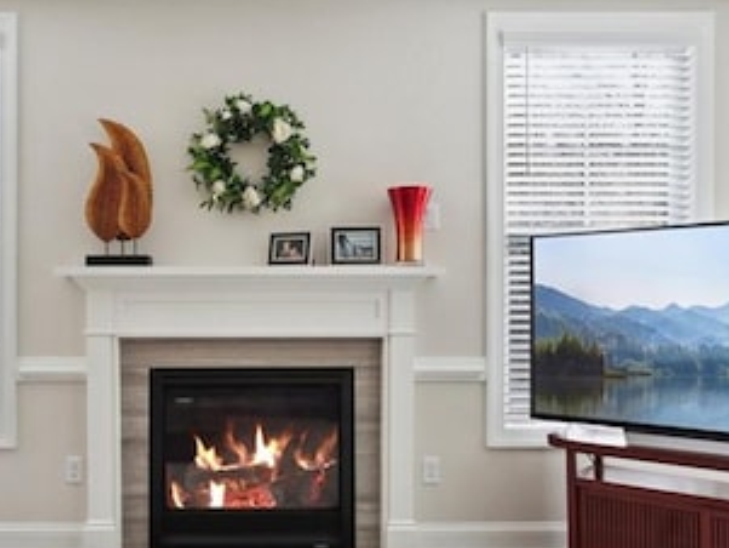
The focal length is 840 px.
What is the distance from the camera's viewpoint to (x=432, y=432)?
13.4ft

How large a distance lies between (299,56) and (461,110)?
815mm

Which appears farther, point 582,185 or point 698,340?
point 582,185

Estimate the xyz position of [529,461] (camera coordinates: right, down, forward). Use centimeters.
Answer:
(77, 90, 413)

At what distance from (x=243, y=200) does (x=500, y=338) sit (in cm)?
139

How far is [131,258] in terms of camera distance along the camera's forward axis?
12.4ft

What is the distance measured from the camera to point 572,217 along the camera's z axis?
4219mm

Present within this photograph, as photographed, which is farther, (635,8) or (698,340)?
(635,8)

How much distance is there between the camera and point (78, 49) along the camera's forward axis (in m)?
3.90

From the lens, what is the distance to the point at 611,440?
379 cm

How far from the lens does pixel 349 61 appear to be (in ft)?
13.4

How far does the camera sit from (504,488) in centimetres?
411

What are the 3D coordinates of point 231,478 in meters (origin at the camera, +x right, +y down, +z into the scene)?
(-0.64, 0.98, 3.94)

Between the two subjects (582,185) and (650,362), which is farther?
(582,185)

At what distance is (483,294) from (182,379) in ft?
4.89

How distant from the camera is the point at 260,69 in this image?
402cm

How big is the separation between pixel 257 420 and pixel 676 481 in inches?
71.9

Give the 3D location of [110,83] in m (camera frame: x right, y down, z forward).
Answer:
(-1.21, -0.90, 3.91)

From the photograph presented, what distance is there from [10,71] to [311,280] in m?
1.73

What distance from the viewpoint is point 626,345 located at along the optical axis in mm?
3594

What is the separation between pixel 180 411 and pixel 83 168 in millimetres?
1243
